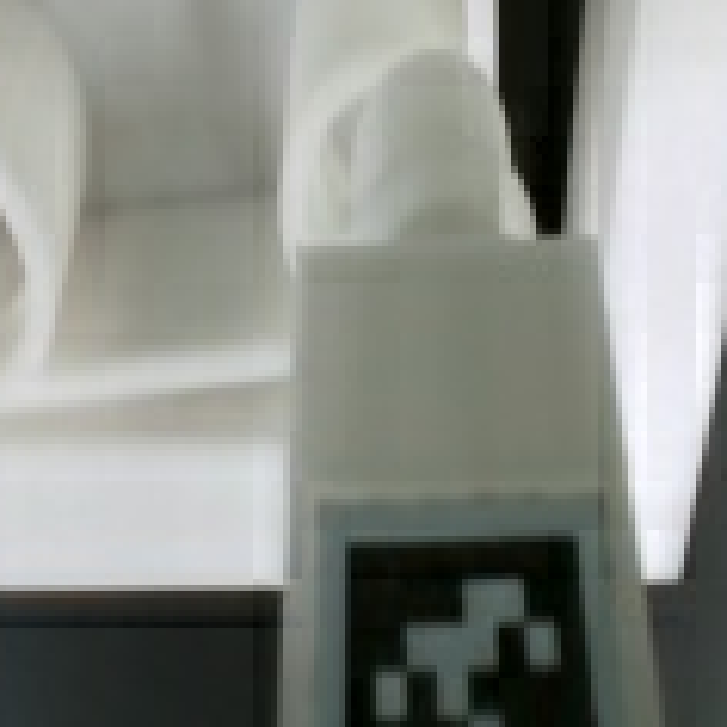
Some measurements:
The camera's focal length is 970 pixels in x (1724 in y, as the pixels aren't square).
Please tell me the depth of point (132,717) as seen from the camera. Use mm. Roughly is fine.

235 millimetres

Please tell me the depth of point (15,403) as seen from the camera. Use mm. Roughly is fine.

164 millimetres

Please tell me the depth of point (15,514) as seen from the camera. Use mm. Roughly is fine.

172 millimetres

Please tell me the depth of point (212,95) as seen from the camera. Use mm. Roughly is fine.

171 millimetres

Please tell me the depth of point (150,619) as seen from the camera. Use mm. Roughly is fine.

222 millimetres

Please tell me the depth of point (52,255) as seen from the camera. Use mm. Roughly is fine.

154 millimetres

